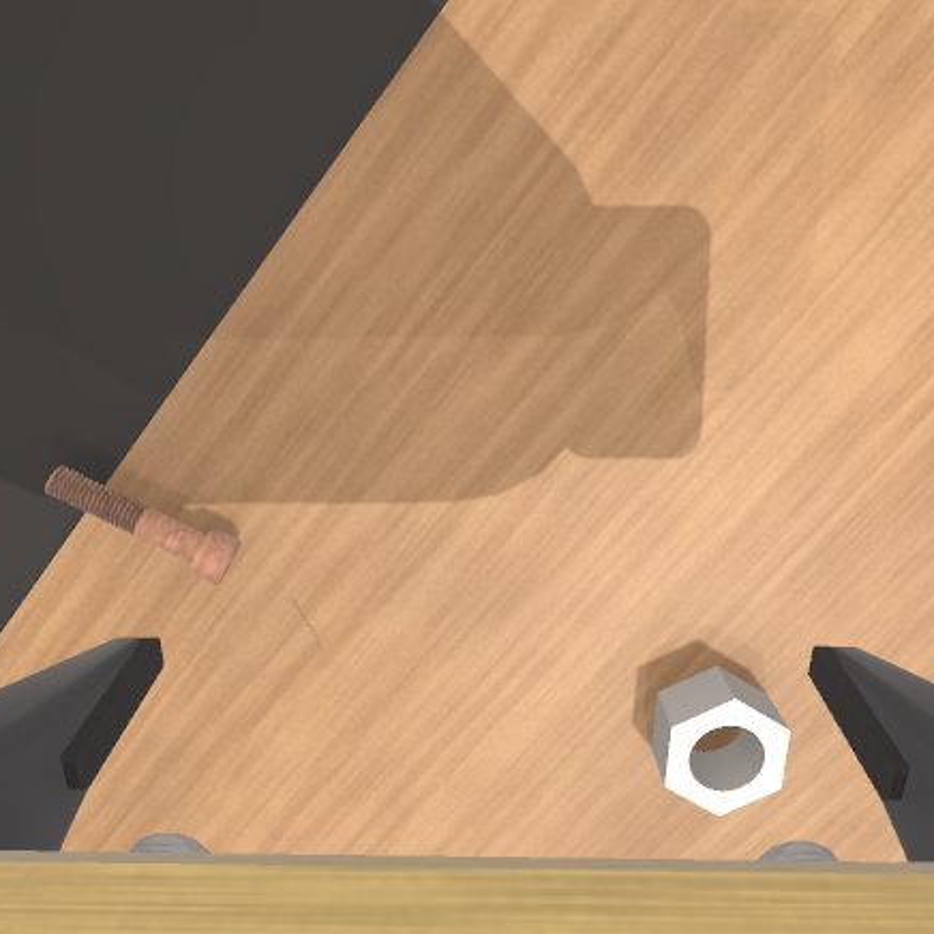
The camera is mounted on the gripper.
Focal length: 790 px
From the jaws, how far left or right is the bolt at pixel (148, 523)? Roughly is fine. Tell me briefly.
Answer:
0.05 m left, roughly.
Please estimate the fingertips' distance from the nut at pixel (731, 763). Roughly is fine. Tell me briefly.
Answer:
It's 0.06 m.
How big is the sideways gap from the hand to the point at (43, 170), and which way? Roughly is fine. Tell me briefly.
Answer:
It comes to 0.06 m left.
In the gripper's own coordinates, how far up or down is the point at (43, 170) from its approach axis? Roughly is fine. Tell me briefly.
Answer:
Estimate: 0.05 m up.
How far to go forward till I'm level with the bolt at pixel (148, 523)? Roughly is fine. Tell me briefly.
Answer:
That'd be 0.03 m.
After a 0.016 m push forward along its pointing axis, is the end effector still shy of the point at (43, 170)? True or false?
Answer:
True.
